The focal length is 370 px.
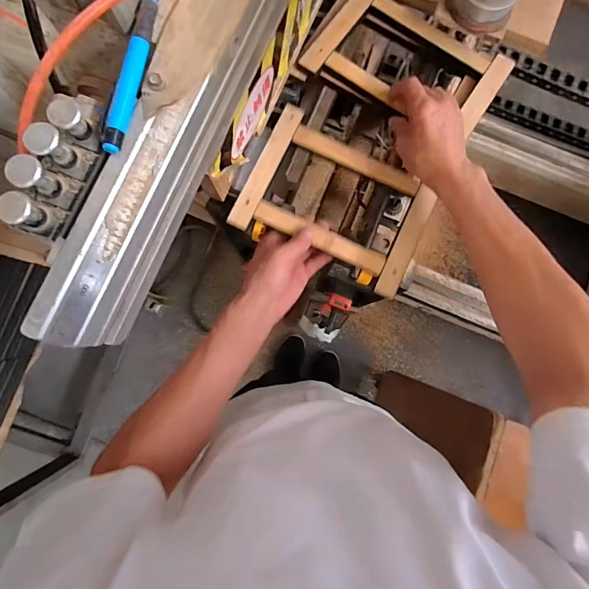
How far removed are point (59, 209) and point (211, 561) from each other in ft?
0.74

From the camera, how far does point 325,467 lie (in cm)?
30.5

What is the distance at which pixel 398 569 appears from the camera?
0.666 ft

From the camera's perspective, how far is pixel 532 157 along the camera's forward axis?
1321 mm

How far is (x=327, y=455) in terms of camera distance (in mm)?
327

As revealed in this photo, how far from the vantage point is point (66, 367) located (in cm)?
142.5

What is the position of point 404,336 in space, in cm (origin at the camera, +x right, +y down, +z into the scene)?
(45.3, 17.1, 153.6)

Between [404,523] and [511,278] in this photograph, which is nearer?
[404,523]

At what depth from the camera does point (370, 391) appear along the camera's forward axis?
4.891 feet

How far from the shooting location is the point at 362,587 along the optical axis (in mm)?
192

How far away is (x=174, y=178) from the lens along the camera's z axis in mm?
280

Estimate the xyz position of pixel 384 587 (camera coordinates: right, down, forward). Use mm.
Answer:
(45, 146, 193)

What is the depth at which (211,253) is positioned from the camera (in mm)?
1555

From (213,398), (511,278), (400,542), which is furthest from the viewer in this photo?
(213,398)

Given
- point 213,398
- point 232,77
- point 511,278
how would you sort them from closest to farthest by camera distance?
1. point 232,77
2. point 511,278
3. point 213,398

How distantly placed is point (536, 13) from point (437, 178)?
34.4cm

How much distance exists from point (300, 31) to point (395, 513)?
1.590 feet

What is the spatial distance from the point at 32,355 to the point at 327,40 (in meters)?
0.83

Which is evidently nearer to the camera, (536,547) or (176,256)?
(536,547)

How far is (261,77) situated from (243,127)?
51 millimetres

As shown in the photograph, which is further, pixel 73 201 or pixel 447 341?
pixel 447 341

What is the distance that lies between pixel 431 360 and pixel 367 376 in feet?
0.88

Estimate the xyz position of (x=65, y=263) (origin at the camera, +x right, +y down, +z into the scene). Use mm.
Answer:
(-144, -20, 239)
